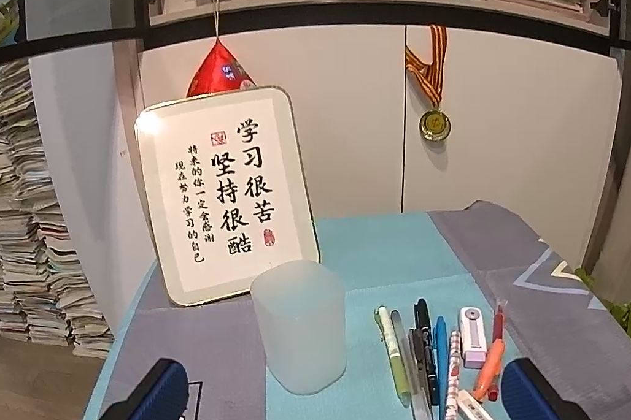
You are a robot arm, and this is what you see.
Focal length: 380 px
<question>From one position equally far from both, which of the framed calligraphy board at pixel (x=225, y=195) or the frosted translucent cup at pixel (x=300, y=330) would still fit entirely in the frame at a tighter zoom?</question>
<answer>the frosted translucent cup</answer>
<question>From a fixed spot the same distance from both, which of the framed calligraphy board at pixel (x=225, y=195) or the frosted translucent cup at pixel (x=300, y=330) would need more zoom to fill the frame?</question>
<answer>the frosted translucent cup</answer>
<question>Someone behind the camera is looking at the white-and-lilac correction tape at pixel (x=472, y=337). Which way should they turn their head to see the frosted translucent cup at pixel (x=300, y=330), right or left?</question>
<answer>left</answer>
